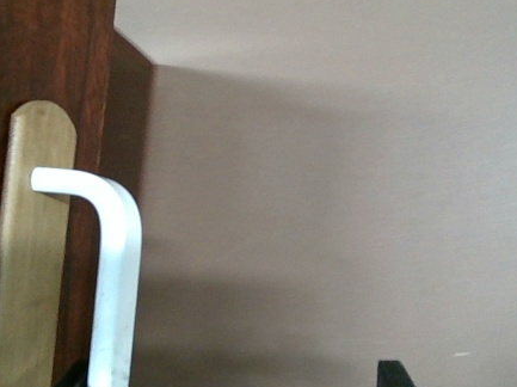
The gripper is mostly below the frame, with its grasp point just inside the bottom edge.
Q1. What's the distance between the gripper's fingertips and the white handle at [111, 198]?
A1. approx. 0.079 metres

